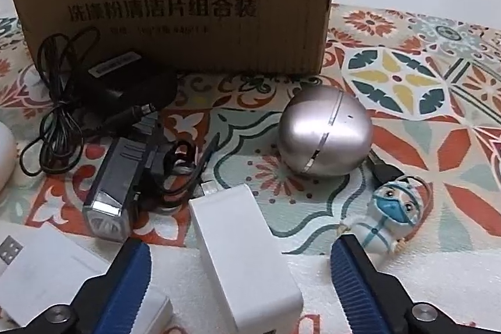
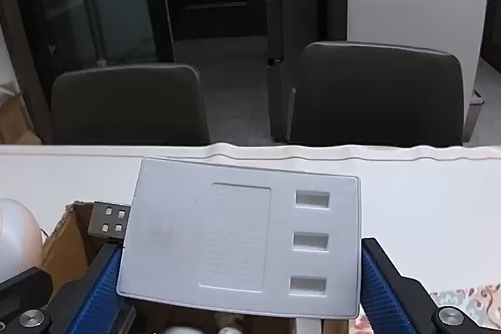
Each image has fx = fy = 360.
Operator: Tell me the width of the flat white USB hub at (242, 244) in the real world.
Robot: around 46 millimeters
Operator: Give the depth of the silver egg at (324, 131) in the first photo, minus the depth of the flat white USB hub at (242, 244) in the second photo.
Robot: 69 millimeters
